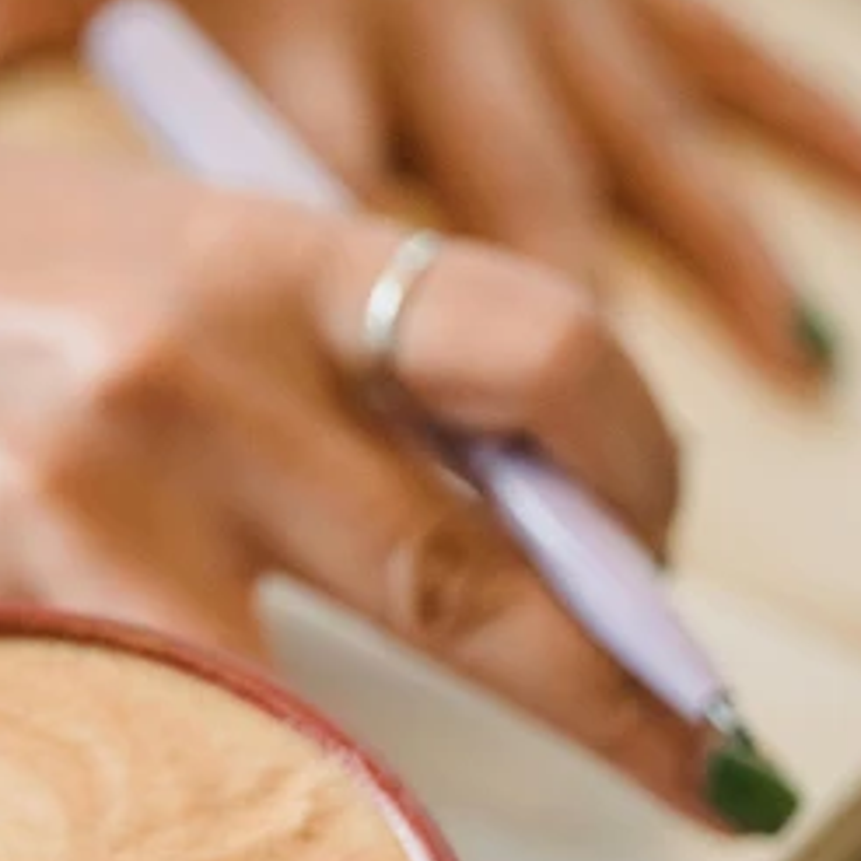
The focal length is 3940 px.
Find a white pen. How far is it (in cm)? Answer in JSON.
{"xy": [491, 463], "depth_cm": 46.3}
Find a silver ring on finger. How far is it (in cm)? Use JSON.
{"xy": [390, 309], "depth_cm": 46.5}
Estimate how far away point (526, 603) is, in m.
0.45
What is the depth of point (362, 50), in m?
0.60
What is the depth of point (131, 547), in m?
0.46
